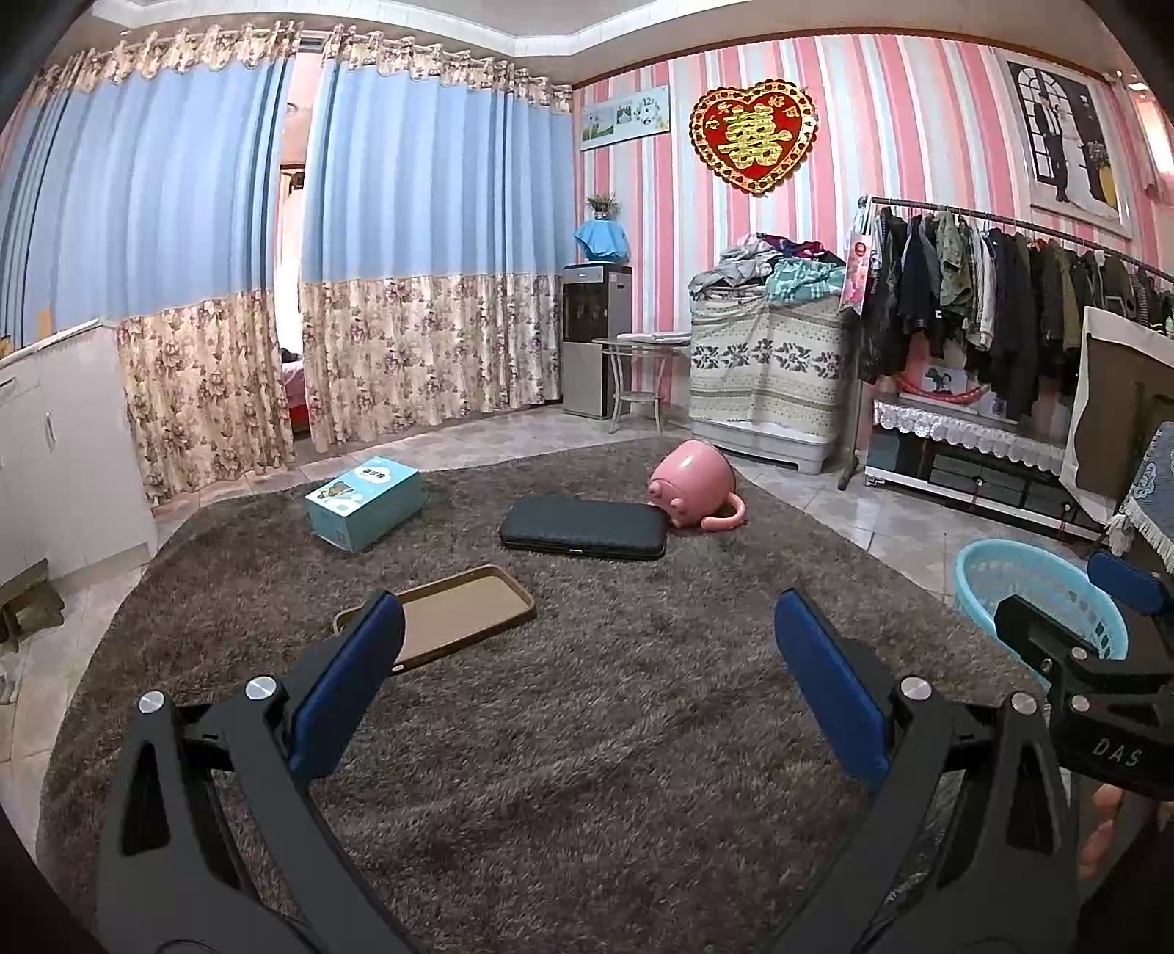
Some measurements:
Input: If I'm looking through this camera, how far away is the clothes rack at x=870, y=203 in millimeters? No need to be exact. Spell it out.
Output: One thousand five hundred twenty-six millimetres.
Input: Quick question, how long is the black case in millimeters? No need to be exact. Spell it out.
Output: One hundred fifty-seven millimetres.
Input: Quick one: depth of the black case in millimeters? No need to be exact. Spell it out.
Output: Four hundred twenty-nine millimetres.
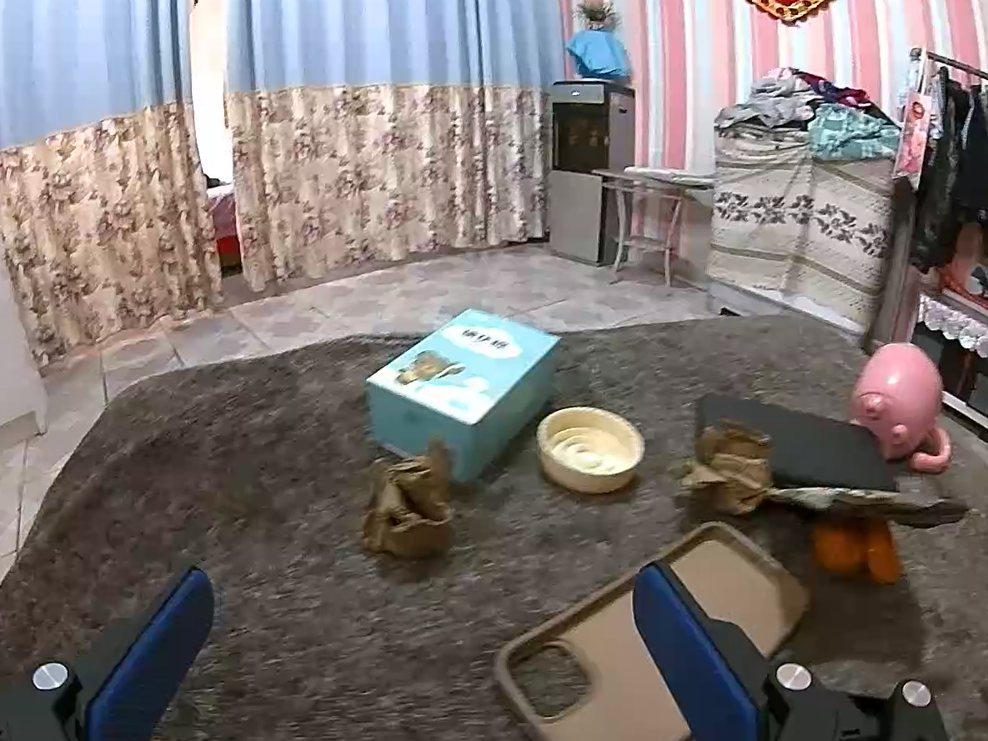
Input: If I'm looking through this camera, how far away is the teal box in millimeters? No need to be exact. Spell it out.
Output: Two hundred seventy-nine millimetres.
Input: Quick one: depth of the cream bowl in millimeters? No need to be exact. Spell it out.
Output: Two hundred eighty-seven millimetres.
